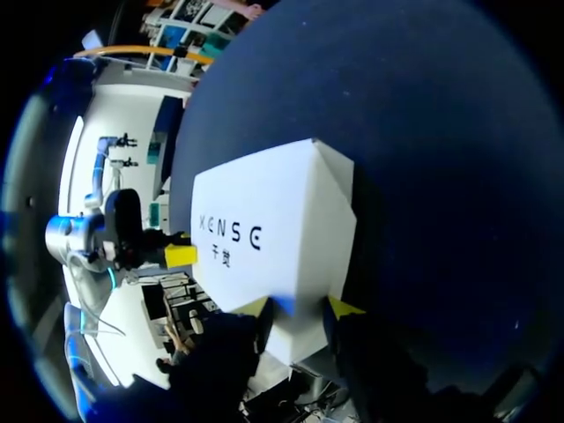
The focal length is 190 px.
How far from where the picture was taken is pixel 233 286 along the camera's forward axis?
13.5 cm

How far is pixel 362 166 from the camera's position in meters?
0.111

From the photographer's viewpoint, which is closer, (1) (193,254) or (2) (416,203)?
(2) (416,203)

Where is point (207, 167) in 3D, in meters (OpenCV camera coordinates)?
(-0.158, -0.105, 0.297)

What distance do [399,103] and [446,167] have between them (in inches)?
2.06

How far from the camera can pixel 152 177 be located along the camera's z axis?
7.056 feet

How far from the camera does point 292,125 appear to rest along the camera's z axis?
153mm

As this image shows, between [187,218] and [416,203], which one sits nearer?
[416,203]

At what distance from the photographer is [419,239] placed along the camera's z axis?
87mm

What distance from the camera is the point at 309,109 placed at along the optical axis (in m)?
0.138

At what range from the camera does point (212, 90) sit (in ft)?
1.100

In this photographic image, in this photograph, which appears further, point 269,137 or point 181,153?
point 181,153

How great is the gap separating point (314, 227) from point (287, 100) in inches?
5.74

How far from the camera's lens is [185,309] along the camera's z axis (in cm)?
186.8

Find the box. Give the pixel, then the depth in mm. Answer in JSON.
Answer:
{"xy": [264, 219], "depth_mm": 107}

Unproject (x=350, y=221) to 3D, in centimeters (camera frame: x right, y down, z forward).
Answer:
(3.4, -0.3, 11.0)

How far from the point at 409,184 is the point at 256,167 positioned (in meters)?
0.095

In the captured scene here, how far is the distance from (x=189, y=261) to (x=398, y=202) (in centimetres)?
23.1
